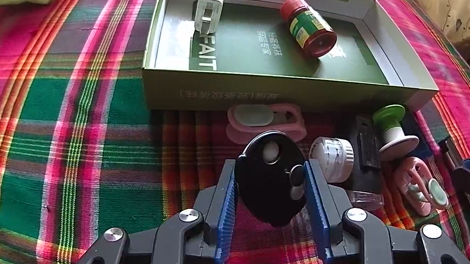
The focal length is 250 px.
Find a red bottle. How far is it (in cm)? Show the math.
Location: (306, 24)
Endpoints: (293, 37), (321, 16)
Span in pixels = sqrt((321 - 293)**2 + (37 - 16)**2) = 35 px
Real span ~ 3.1 cm
Distance = focal length * real span / span in pixels = 250 * 3.1 / 35 = 22.1 cm
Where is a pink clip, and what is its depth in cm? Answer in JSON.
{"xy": [266, 119], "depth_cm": 14.5}
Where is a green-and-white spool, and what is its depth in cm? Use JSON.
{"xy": [391, 130], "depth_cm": 16.8}
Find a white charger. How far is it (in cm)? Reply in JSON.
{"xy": [210, 1], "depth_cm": 18.1}
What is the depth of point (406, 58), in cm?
24.0
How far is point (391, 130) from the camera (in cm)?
16.8
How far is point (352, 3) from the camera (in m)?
0.28
